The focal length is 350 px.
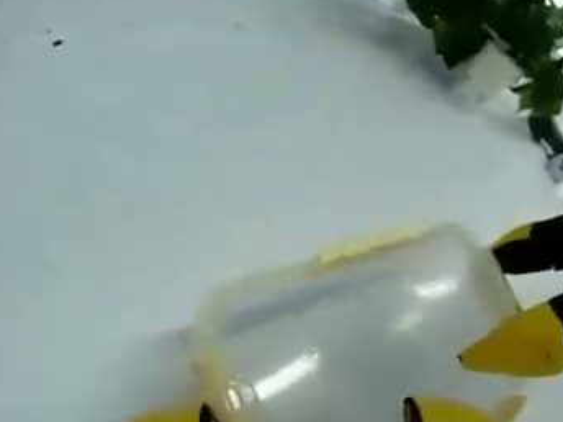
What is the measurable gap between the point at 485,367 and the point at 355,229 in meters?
0.149

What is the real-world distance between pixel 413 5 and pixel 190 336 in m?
0.622

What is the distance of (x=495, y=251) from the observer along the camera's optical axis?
0.615 feet

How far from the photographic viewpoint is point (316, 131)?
30.4 cm

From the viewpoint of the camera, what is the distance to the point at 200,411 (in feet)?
0.301

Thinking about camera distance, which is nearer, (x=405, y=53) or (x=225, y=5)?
(x=225, y=5)

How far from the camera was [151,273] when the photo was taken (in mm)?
185

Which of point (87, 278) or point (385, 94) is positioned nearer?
point (87, 278)

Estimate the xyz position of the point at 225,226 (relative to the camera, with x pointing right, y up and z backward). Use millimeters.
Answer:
(-36, -10, -219)

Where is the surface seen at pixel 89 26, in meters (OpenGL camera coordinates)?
(-0.209, 0.200, -0.292)

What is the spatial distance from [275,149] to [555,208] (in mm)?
487

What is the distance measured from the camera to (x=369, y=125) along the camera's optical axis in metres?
0.343

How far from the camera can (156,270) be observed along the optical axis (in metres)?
0.187

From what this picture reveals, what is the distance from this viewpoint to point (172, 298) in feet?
0.597

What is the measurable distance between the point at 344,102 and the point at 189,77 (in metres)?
0.161

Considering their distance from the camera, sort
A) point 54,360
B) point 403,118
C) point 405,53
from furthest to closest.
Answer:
1. point 405,53
2. point 403,118
3. point 54,360

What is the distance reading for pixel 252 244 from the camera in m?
0.219

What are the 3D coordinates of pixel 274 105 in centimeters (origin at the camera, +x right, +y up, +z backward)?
(-0.8, 9.6, -30.6)

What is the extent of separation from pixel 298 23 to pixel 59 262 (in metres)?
0.418

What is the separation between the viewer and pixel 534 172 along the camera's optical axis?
47.8cm

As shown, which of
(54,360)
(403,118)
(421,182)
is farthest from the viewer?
(403,118)

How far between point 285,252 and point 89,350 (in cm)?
13.5

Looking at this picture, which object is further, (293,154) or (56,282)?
(293,154)
